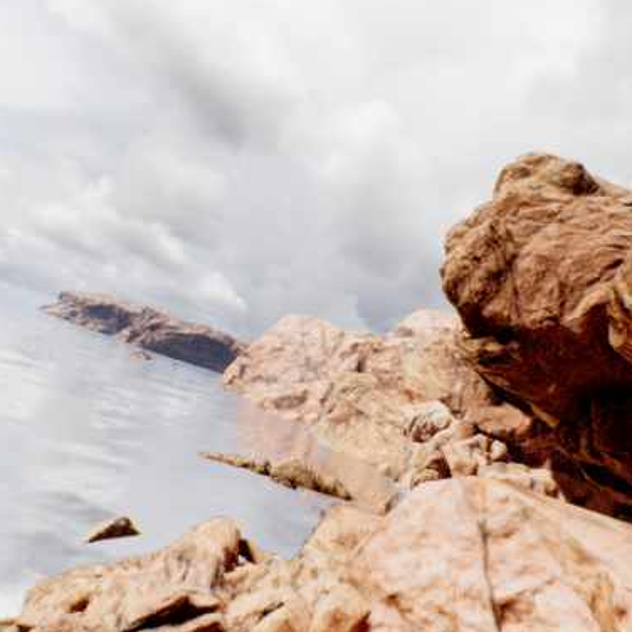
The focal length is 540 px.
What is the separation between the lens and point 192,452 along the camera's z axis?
57.3 m

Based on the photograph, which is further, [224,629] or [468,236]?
[468,236]

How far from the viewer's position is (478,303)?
150ft

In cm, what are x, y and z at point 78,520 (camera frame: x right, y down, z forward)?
(-1369, 1179, 3096)

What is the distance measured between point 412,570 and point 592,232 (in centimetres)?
3404

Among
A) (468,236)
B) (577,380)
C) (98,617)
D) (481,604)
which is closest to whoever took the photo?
(481,604)

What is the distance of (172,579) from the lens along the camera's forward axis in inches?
685

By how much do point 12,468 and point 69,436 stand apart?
12.5 metres

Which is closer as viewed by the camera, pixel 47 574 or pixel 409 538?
pixel 409 538

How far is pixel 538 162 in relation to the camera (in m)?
56.3

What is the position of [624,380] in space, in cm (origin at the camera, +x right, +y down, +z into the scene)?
(2376, 502, 4134)

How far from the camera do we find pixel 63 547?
88.9 ft

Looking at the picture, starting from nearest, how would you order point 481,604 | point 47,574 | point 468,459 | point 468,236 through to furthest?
point 481,604
point 47,574
point 468,236
point 468,459

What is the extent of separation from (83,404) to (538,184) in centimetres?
5631

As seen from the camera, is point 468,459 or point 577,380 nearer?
point 577,380

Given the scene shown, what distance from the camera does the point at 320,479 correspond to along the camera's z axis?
58.6 meters

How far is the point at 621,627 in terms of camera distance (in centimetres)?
1107

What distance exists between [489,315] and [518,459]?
143 feet

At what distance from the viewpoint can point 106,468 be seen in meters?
42.4

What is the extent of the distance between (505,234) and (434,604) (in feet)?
118

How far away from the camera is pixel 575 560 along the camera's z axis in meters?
12.7

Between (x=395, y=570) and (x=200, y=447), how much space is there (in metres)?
49.9

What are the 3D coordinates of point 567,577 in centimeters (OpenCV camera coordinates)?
(592, 617, 1263)
